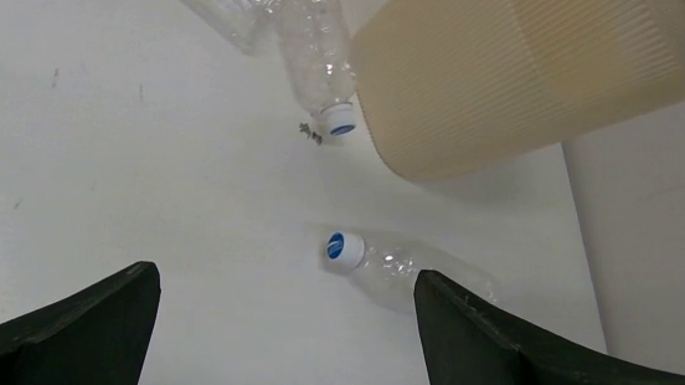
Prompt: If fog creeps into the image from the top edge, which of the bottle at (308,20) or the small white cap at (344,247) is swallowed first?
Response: The bottle

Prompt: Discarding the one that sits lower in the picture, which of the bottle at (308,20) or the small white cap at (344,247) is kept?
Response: The bottle

